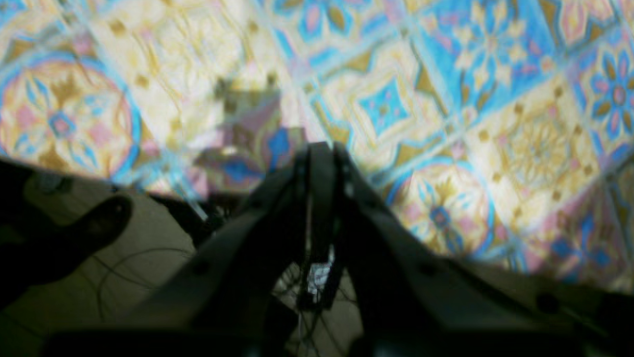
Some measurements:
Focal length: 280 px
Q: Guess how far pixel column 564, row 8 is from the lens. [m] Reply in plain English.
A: The distance from the camera to pixel column 564, row 8 is 0.198 metres.
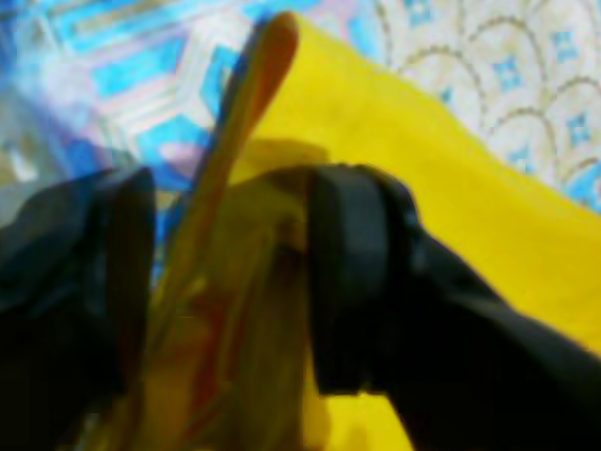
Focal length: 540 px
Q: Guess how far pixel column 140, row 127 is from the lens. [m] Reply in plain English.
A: The distance from the camera to pixel column 140, row 127 is 0.116 metres.
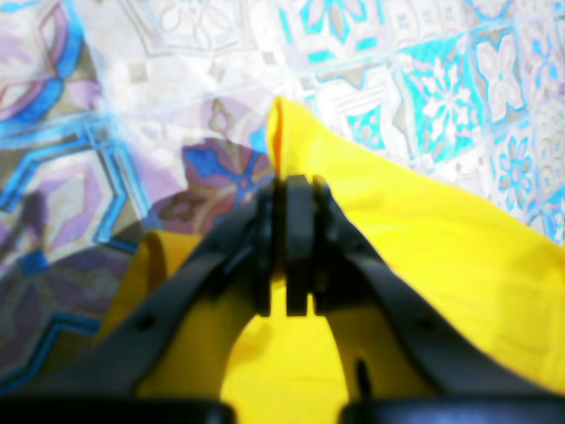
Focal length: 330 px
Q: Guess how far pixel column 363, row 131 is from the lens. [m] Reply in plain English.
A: The distance from the camera to pixel column 363, row 131 is 0.203 metres.
